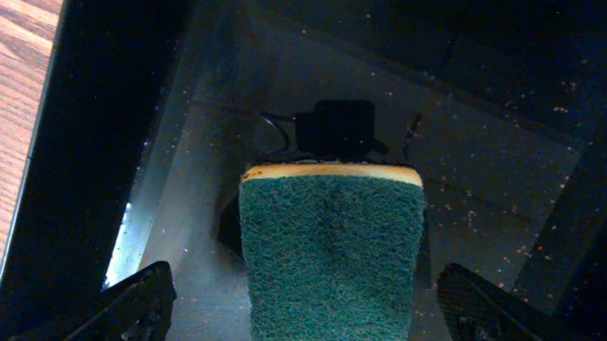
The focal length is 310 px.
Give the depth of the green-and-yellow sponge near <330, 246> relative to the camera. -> Approximately 9.4 centimetres.
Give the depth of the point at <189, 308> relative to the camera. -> Approximately 13.6 centimetres.
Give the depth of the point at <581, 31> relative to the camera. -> Approximately 10.8 centimetres.
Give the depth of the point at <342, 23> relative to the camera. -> Approximately 11.5 centimetres.
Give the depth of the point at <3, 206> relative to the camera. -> Approximately 13.8 centimetres.
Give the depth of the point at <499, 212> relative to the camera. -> Approximately 11.8 centimetres.
